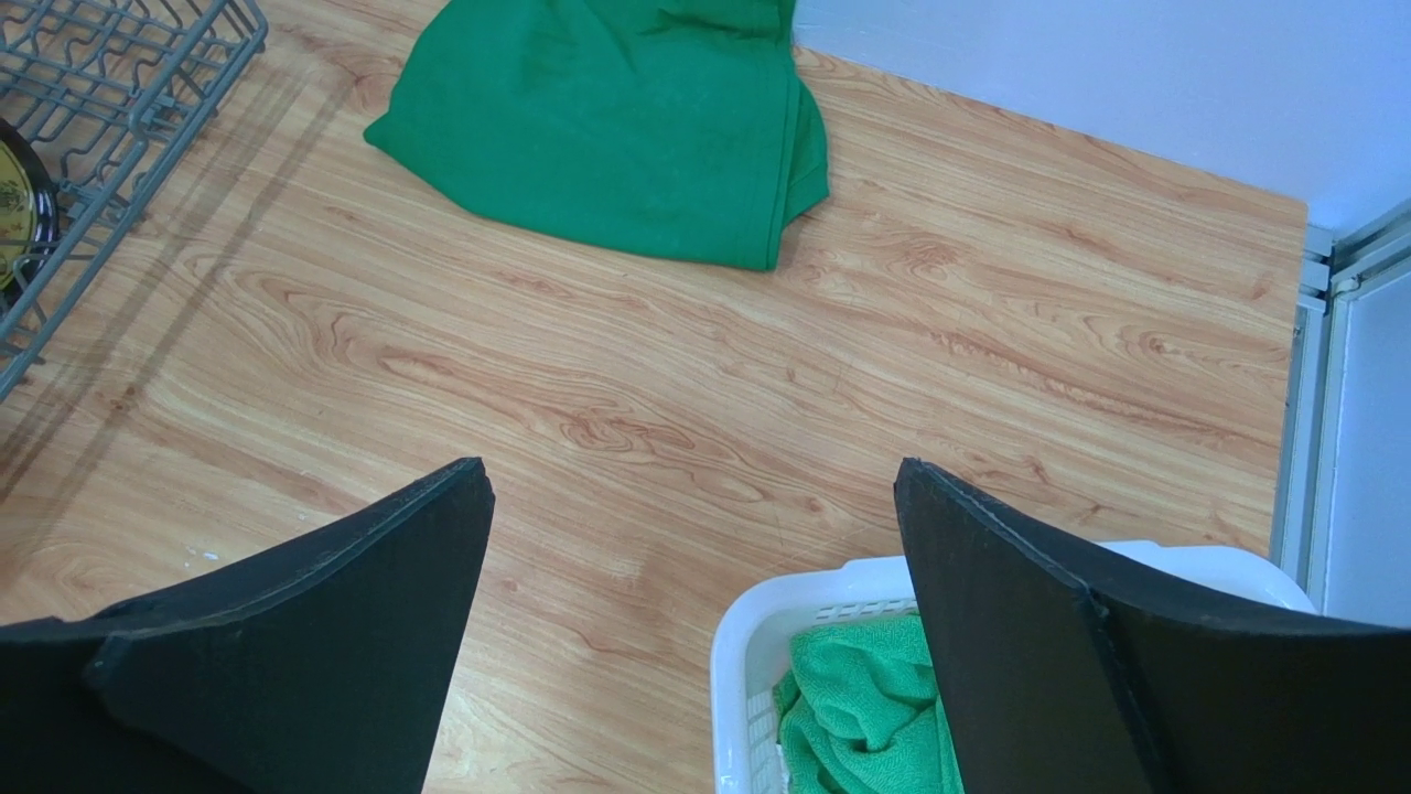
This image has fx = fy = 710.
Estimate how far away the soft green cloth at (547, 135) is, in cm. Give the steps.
True size ≈ 32.0 cm
Opposite edges: (365, 135), (824, 135)
Apparent size = 824 − 365 = 459 px
Depth = focal length × true size ÷ apparent size = 710 × 32.0 ÷ 459 = 49.5 cm
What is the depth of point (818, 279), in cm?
47.6
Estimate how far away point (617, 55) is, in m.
0.499
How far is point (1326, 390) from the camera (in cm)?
49.3
